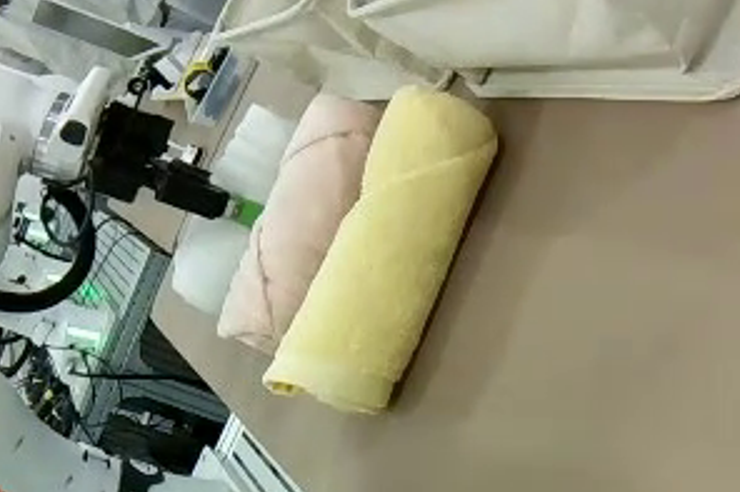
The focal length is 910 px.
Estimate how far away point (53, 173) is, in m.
0.79
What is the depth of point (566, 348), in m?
0.47
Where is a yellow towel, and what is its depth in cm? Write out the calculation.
Position in the image: (356, 333)
Edges: (322, 402), (460, 99)
Size in the image = √((460 - 322)² + (402 - 99)²) = 333 px
Real size ≈ 21.0 cm
Distance = focal length · real size / size in the image = 910 · 21.0 / 333 = 57.4 cm
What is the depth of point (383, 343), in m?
0.56
